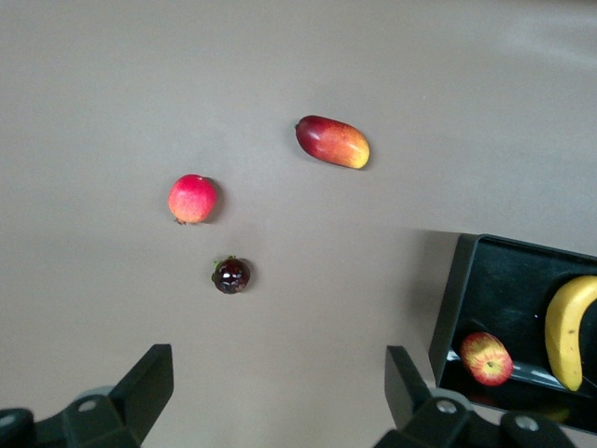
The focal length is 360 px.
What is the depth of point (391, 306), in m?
0.615
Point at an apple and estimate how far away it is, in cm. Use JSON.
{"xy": [486, 358], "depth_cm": 53.3}
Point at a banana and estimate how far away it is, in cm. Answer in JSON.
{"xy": [566, 308], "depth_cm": 53.8}
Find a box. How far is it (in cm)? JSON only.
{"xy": [505, 280], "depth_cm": 58.6}
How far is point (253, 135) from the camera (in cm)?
61.3
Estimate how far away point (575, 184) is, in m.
0.559
